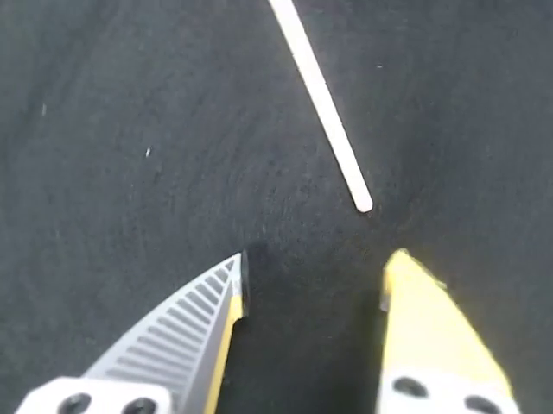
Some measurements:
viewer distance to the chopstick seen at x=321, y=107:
14 cm
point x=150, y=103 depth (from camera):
13 cm
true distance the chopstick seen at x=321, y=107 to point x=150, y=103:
6 cm
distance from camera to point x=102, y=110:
12 cm
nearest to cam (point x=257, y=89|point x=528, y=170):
point x=257, y=89
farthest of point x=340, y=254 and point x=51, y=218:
point x=340, y=254
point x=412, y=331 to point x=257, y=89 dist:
9 cm
